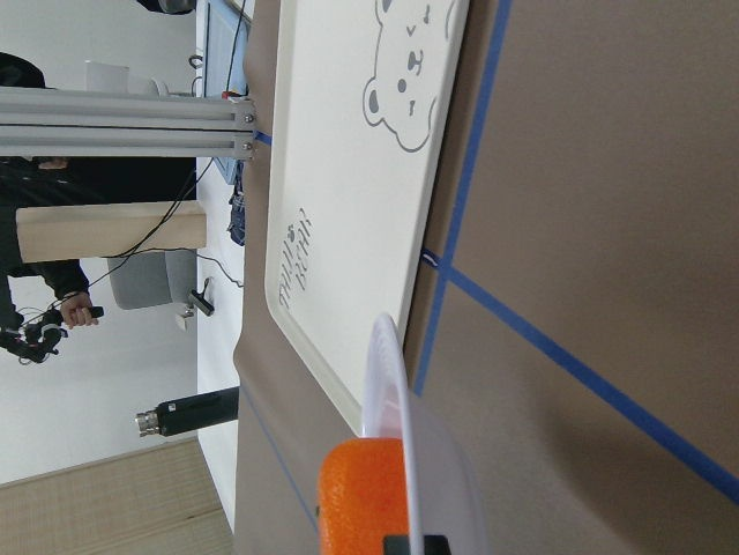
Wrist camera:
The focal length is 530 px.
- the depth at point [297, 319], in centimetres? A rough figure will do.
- 59 cm
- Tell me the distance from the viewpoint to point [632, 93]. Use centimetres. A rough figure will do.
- 23 cm
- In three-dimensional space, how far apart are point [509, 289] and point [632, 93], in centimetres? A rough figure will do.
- 12 cm
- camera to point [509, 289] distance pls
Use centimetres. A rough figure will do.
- 31 cm
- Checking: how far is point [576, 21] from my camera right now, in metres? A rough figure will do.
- 0.25 m
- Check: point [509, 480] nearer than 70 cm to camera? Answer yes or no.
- Yes
